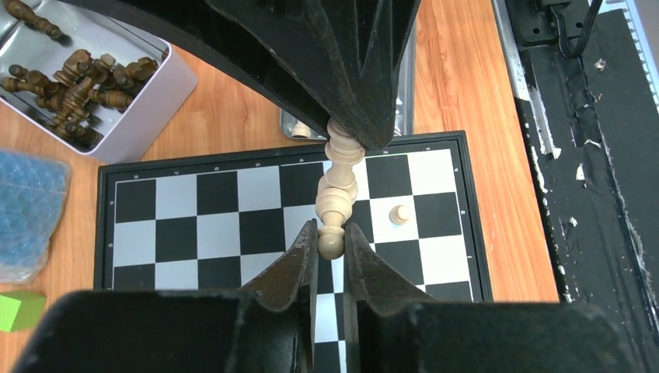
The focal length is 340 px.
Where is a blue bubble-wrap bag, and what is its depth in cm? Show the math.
Location: (27, 210)
Edges: (33, 157), (33, 275)
Apparent size = 275 - 157 = 118 px
Physical size ~ 10.1 cm
Depth = focal length * physical size / apparent size = 340 * 10.1 / 118 = 29.1 cm
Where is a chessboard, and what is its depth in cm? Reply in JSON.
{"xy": [179, 242], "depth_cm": 27.4}
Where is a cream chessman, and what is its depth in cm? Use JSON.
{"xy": [339, 183], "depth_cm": 14.0}
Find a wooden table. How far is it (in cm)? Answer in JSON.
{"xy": [458, 85], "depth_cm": 31.4}
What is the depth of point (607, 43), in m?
0.312
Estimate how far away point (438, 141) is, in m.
0.283
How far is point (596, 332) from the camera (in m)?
0.032
